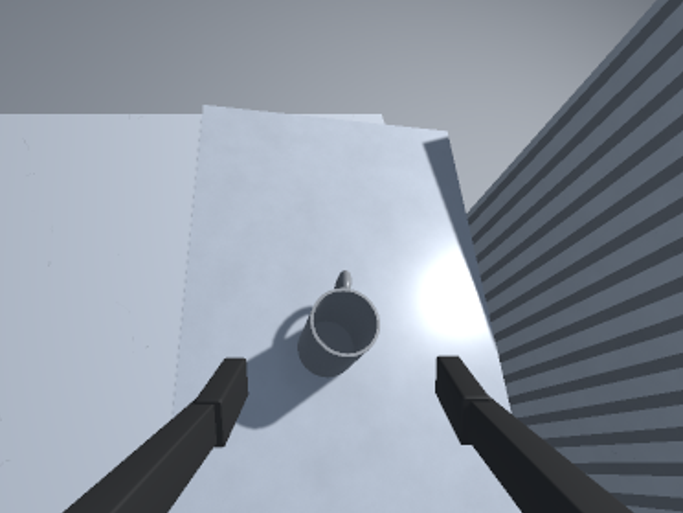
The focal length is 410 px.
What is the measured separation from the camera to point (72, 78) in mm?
1599

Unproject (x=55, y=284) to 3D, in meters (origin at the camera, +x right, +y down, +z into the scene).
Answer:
(-0.310, 0.033, 0.432)

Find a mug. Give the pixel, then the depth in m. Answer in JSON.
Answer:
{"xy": [338, 330], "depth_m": 0.473}

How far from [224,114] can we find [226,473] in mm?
463

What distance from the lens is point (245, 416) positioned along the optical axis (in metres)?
0.412

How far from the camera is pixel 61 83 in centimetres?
157.6

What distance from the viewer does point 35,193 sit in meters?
0.473

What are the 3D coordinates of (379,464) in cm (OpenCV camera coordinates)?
(3.8, 22.1, 41.9)

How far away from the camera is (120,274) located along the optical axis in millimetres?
451

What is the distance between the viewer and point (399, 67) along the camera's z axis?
2060 millimetres

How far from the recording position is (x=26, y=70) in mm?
1568

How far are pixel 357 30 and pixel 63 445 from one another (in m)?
2.209

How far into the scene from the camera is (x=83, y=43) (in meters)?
1.692
